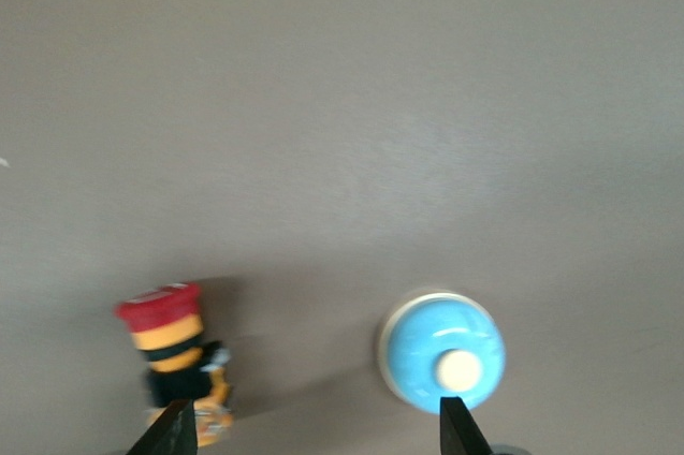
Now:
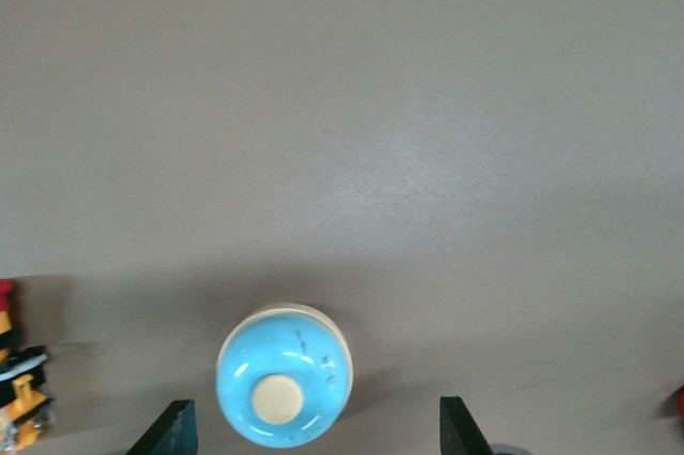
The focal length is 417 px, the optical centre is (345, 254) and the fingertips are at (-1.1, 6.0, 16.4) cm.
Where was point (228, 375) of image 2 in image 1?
[408, 354]
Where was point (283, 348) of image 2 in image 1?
[455, 327]
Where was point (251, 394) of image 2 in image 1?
[435, 368]
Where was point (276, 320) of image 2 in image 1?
[440, 304]
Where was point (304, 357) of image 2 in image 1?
[475, 333]
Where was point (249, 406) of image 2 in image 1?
[433, 378]
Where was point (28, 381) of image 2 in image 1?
[222, 372]
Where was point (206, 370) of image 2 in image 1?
[363, 354]
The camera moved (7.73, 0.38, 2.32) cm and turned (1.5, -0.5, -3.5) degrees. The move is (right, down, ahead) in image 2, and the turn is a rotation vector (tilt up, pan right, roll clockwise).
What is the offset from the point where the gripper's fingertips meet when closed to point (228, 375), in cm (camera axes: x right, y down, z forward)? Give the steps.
In image 1: (408, 354)
Lens distortion: small
Without the rotation = (408, 354) rotated by (-1.5, 0.5, 3.5) degrees = (406, 370)
Shift in x = 406 − 228 = 178 px
Pixels from centre = 406 − 345 = 61 px
Depth = (focal length × move right − pixels from centre × move ahead) / shift = (417 × 7.73 − 61 × 2.32) / 178 = (3223.41 − 141.52) / 178 = 3081.89 / 178 = 17.3 cm
Right of the camera = (x − centre x) × depth / focal length = (228 − 345) × 17.3 / 417 = -4.9 cm
Down from the camera = (y − centre y) × depth / focal length = (375 − 254) × 17.3 / 417 = 5.0 cm
From the fingertips = (right, down, depth) − fingertips = (-4.9, 5.0, 17.3) − (-1.1, 6.0, 16.4) = (-3.8, -1.0, 0.9) cm
Is that point where the fingertips would close? maybe
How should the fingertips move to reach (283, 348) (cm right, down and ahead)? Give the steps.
In image 1: (455, 327)
Lens distortion: small
Without the rotation = (455, 327) rotated by (-1.5, 0.5, 3.5) degrees = (454, 345)
Shift in x = 454 − 283 = 171 px
Pixels from centre = 454 − 345 = 109 px
Depth = (focal length × move right − pixels from centre × move ahead) / shift = (417 × 7.73 − 109 × 2.32) / 171 = (3223.41 − 252.88) / 171 = 2970.53 / 171 = 17.4 cm
Right of the camera = (x − centre x) × depth / focal length = (283 − 345) × 17.4 / 417 = -2.6 cm
Down from the camera = (y − centre y) × depth / focal length = (348 − 254) × 17.4 / 417 = 3.9 cm
From the fingertips = (right, down, depth) − fingertips = (-2.6, 3.9, 17.4) − (-1.1, 6.0, 16.4) = (-1.5, -2.1, 1.0) cm
Is that point where the fingertips would close? no
